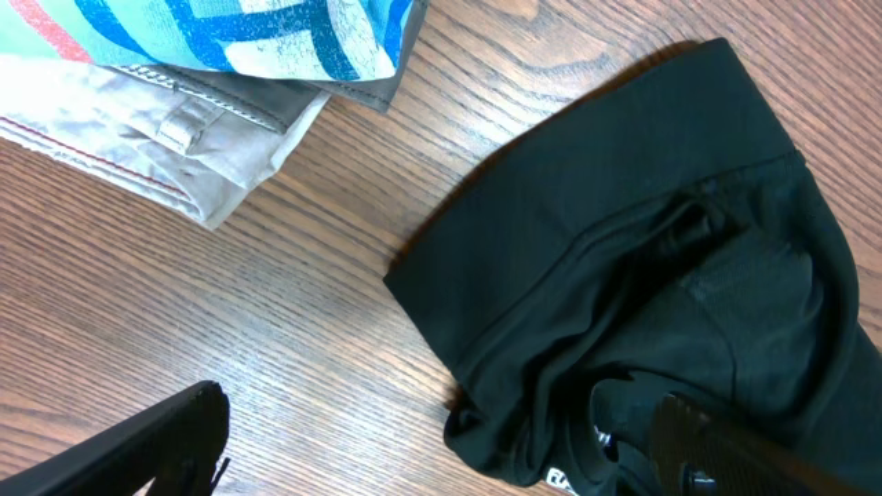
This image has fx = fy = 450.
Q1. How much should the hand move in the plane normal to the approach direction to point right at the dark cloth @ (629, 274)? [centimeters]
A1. right: 8.9cm; down: 3.3cm

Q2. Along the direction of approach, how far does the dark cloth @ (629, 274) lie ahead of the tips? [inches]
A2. 4.6in

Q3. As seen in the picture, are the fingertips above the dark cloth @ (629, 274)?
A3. no

